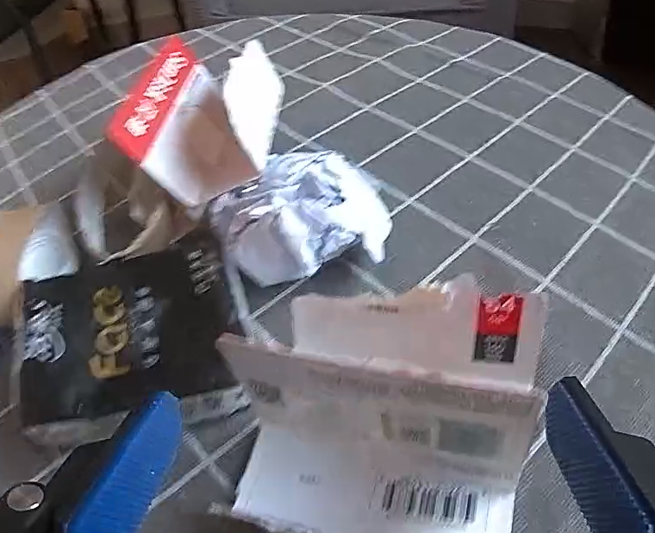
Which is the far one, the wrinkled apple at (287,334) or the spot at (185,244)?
No wrinkled apple visible.
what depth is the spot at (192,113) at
20.6 centimeters.
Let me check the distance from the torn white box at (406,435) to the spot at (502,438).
2.3 centimeters.
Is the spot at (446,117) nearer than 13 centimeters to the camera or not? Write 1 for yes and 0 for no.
0
